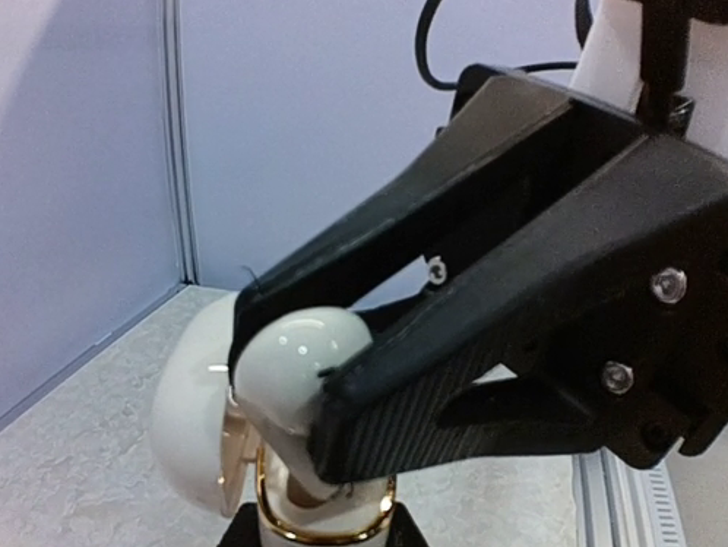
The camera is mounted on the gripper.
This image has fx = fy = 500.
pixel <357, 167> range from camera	85 cm
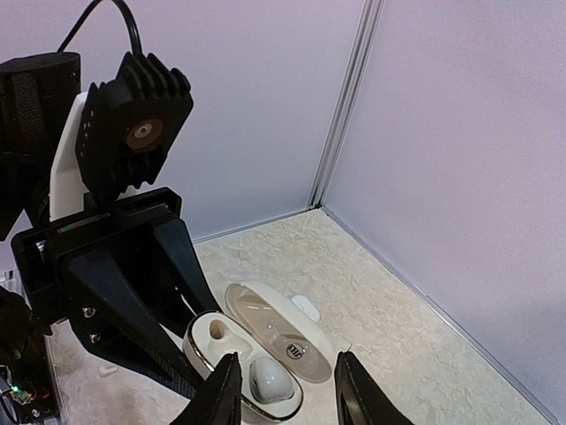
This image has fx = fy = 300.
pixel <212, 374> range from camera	8 cm
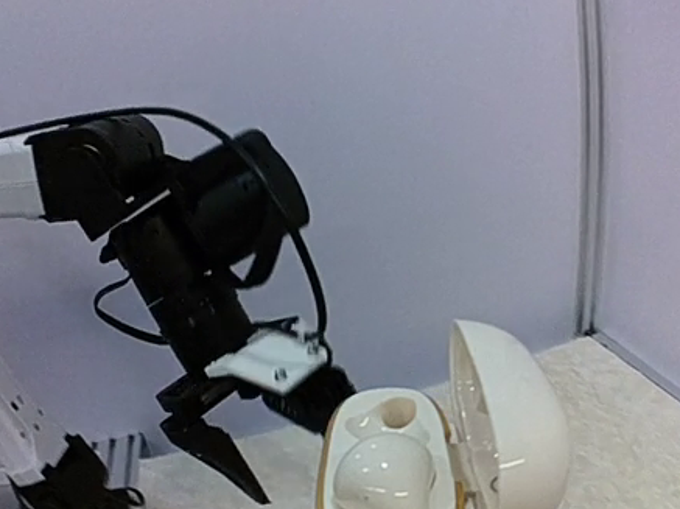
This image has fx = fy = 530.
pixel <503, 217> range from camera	73 cm
